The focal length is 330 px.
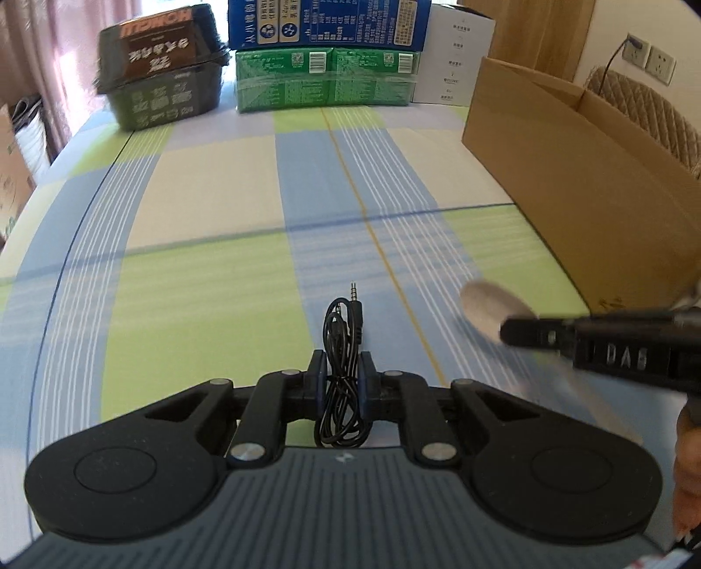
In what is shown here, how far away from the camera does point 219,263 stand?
0.762 feet

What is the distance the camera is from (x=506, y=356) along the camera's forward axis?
0.648ft

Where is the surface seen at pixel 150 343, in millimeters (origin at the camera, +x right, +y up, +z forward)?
(-127, -42, 185)

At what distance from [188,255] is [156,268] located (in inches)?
1.12

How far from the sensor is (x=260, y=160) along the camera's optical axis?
322 mm

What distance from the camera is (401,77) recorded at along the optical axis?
402mm

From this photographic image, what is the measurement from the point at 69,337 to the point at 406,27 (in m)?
0.517

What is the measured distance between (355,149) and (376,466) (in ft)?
1.135

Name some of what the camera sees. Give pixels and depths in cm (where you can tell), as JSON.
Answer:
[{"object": "coiled black audio cable", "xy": [342, 350]}, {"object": "dark box", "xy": [158, 79], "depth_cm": 31.2}, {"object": "checked tablecloth", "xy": [196, 285], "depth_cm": 21.8}, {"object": "blue carton", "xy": [329, 22], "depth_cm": 32.6}, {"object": "white box", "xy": [455, 57], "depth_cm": 40.9}]

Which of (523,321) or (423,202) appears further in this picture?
(423,202)

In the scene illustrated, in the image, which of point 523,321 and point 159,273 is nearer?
point 523,321

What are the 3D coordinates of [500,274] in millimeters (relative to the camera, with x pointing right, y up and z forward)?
(128, 5, 246)

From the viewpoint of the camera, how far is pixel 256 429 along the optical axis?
0.225 feet

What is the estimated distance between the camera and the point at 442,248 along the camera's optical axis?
10.22 inches

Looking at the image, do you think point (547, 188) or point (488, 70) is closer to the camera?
point (547, 188)

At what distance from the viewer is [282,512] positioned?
0.144 ft

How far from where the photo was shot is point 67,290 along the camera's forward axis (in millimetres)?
200

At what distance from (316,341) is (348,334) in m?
0.045
